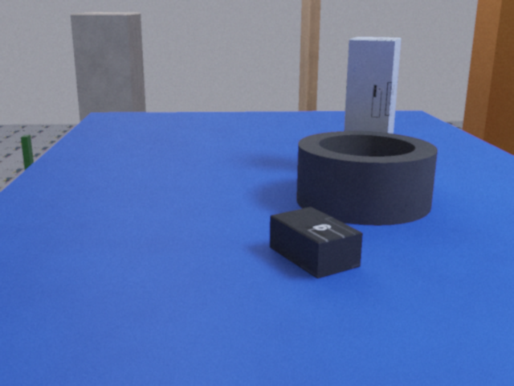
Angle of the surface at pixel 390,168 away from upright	0 deg
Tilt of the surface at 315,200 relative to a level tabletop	90 deg
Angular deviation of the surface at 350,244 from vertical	0 deg
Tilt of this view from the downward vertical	72 deg
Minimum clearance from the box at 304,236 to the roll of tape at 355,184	0.04 m
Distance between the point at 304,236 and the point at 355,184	0.09 m
